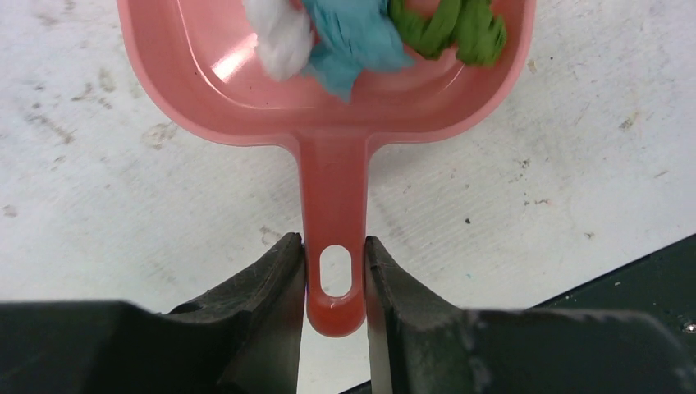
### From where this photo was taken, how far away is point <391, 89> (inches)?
Approx. 5.7 in

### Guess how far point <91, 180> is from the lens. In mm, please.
Approx. 188 mm

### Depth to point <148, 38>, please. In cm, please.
Approx. 12.5 cm

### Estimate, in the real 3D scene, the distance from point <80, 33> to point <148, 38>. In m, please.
Approx. 0.059 m

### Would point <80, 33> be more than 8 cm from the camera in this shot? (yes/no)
Yes

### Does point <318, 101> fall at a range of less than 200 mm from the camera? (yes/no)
Yes

